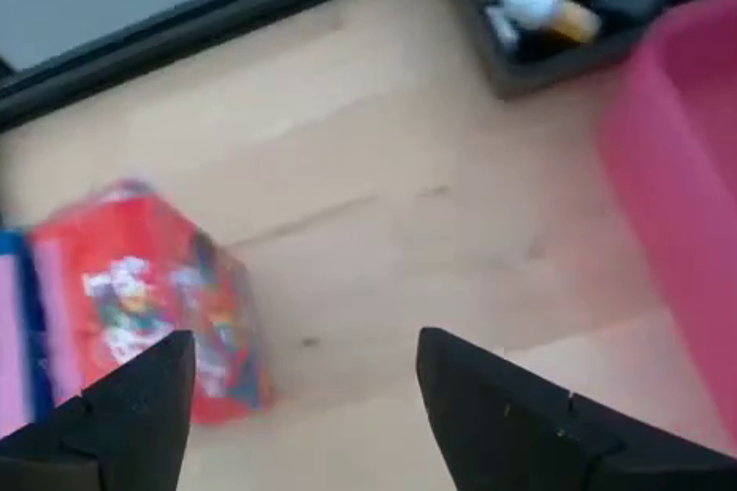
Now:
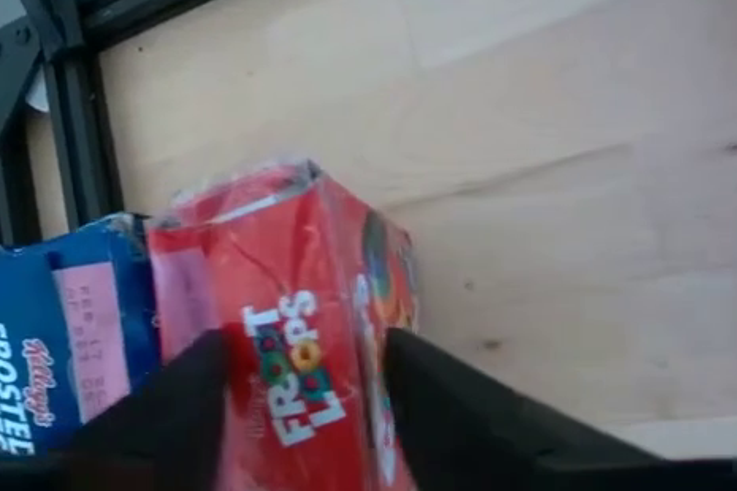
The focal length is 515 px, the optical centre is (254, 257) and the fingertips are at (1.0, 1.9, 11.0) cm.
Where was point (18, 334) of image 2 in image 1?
out of view
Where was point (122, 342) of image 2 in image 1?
[15, 309]
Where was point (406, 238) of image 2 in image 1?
[242, 267]
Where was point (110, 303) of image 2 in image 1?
[7, 282]
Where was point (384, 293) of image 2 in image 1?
[211, 287]
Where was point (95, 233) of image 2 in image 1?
out of view
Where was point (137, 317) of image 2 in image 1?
[23, 294]
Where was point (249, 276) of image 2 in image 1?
[99, 251]
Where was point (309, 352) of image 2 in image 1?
[138, 296]
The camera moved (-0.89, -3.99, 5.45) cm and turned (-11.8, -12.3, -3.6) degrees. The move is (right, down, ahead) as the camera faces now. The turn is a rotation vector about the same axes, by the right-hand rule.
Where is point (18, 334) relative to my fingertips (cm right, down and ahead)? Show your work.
In image 1: out of view, so can't triangulate
Depth ~ 11.5 cm
Right of the camera = (x - centre x) * depth / focal length = (18 - 254) * 11.5 / 515 = -5.3 cm
Down from the camera = (y - centre y) * depth / focal length = (334 - 257) * 11.5 / 515 = 1.7 cm
From the fingertips = (right, down, depth) - fingertips = (-5.3, 1.7, 11.5) - (1.0, 1.9, 11.0) = (-6.3, -0.2, 0.5) cm
Between the fingers? no
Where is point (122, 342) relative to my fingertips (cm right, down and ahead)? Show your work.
In image 1: (15, 309)
Lens distortion: small
Without the rotation = (15, 309) rotated by (11.8, 12.3, 3.6) degrees = (139, 192)
Disparity in y = 192 - 342 = -150 px
Pixels from centre = 192 - 257 = -65 px
Depth = (focal length * move down - pixels from centre * move ahead) / disparity = (515 * (-3.99) - (-65) * 5.45) / (-150) = (-2054.85 - (-354.25)) / (-150) = -1700.6 / (-150) = 11.3 cm
Right of the camera = (x - centre x) * depth / focal length = (122 - 254) * 11.3 / 515 = -2.9 cm
Down from the camera = (y - centre y) * depth / focal length = (342 - 257) * 11.3 / 515 = 1.9 cm
From the fingertips = (right, down, depth) - fingertips = (-2.9, 1.9, 11.3) - (1.0, 1.9, 11.0) = (-3.9, 0.0, 0.3) cm
Between the fingers? maybe
